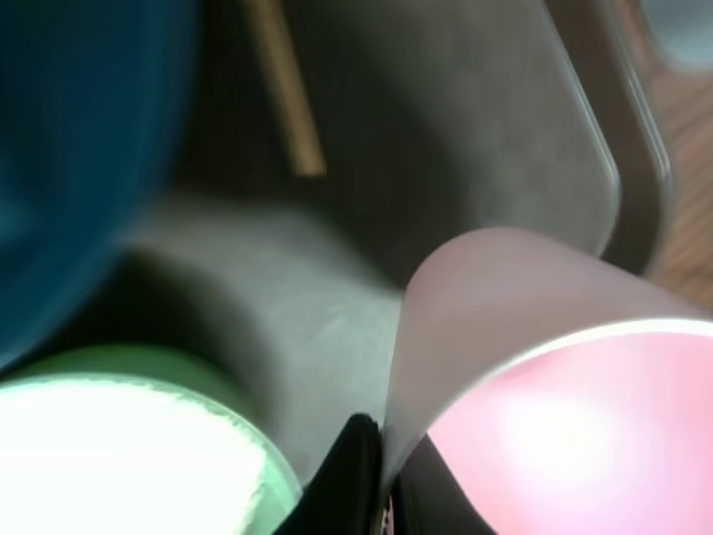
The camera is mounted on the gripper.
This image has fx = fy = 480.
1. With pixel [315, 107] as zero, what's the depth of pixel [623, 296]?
-8.0 cm
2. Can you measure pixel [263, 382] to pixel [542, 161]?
13.6 cm
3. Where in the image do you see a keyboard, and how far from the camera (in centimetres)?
Keyboard not visible
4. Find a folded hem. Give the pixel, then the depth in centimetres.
Not in frame
